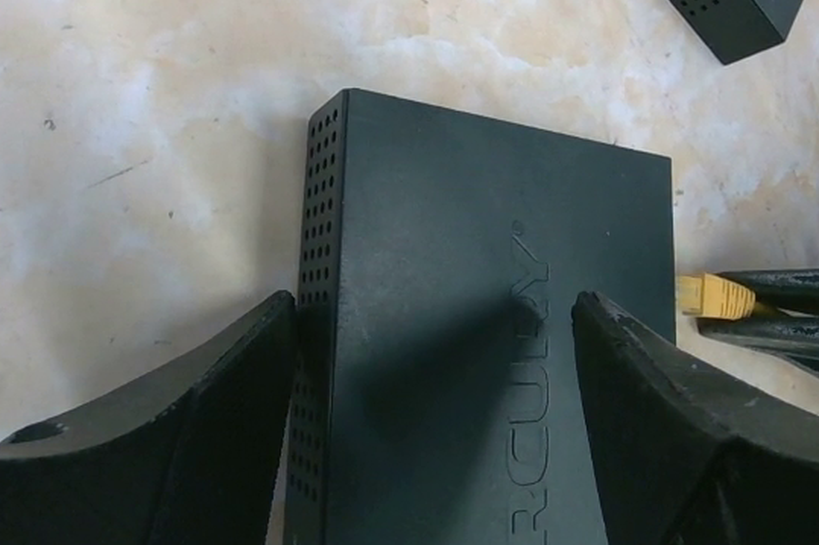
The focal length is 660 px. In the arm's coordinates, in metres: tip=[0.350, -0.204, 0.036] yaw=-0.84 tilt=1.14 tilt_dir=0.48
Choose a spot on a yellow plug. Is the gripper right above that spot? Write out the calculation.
Yellow plug: pixel (710, 296)
Where the gripper would land: (437, 310)
Gap right in the image ≈ 0.097 m
Gap up in the image ≈ 0.008 m
Image right, in the arm's axes = (cos(yaw), sin(yaw)) = (cos(-0.84), sin(-0.84)) = (0.667, -0.745)
Image up, in the arm's axes = (-sin(yaw), cos(yaw)) = (0.745, 0.667)
Move = gap right × image right + gap up × image up = 0.097 × (0.667, -0.745) + 0.008 × (0.745, 0.667) = (0.071, -0.067) m
Target = tip + move = (0.350, -0.204) + (0.071, -0.067) = (0.421, -0.271) m
Distance to move = √(0.071² + (-0.067)²) = 0.098 m
Lined up (within 0.02 m)? 0.098 ≥ 0.02, so no
